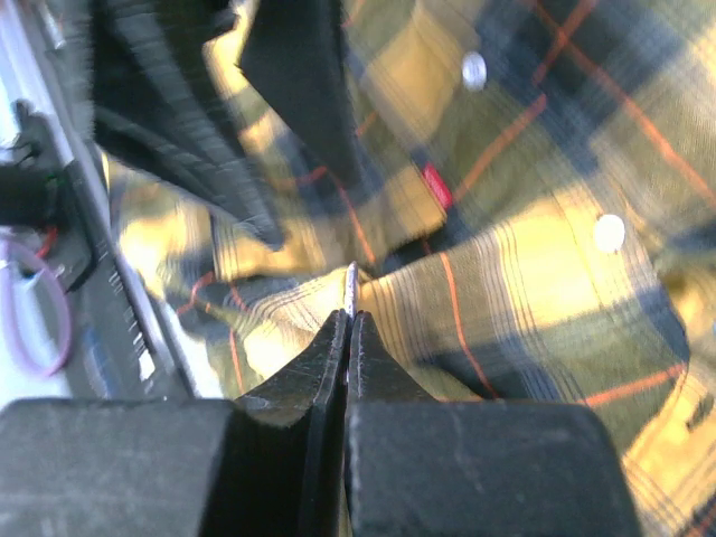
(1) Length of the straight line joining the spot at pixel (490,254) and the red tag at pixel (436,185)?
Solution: 2.2 inches
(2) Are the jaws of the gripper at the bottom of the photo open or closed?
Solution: The jaws are closed.
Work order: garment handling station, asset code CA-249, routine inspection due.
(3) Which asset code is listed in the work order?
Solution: CA-249
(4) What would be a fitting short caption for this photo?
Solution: Robot gripper handling a plaid shirt
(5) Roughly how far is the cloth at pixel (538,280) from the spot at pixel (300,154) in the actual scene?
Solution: 6.5 inches
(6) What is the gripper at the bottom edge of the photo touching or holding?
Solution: A fold of plaid fabric
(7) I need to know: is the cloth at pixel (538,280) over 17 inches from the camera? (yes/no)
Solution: No
